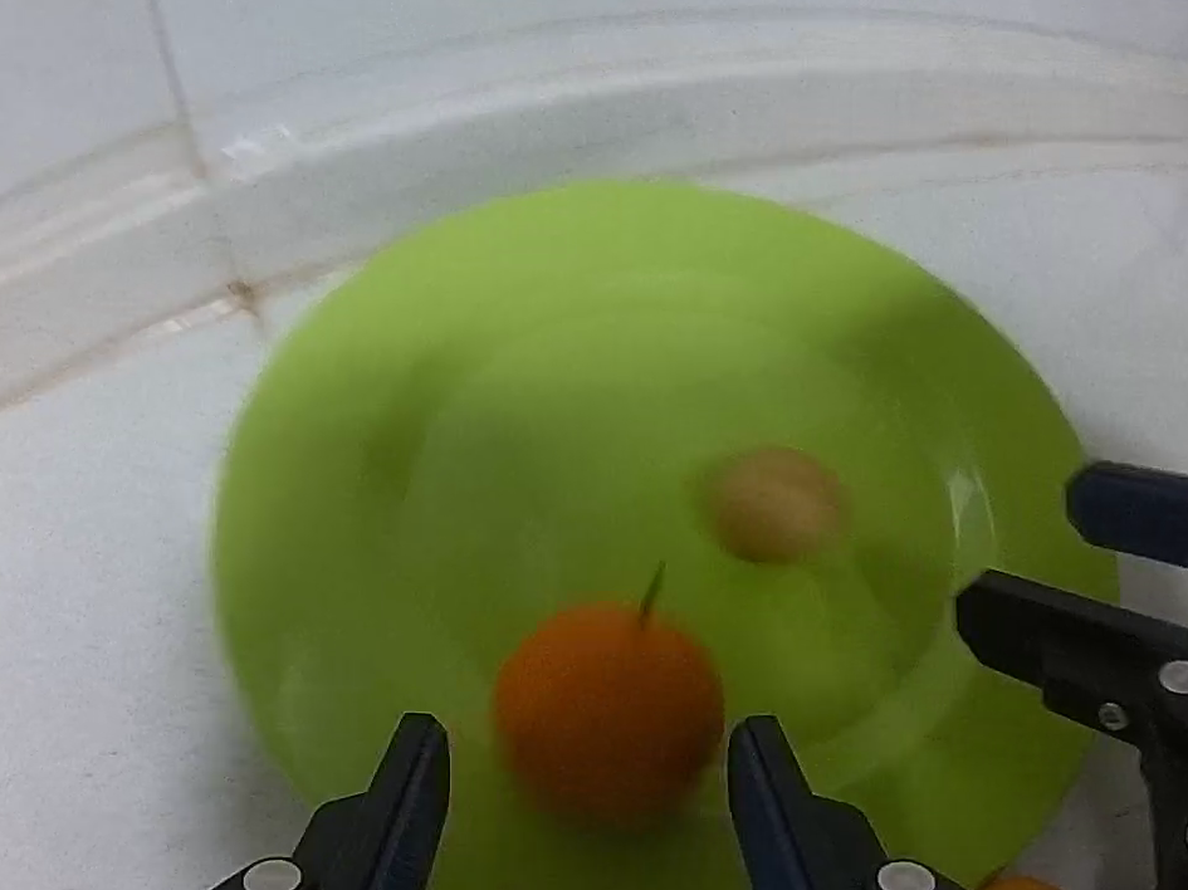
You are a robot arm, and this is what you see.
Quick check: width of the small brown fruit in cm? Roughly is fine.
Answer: 3
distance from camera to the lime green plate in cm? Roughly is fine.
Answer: 17
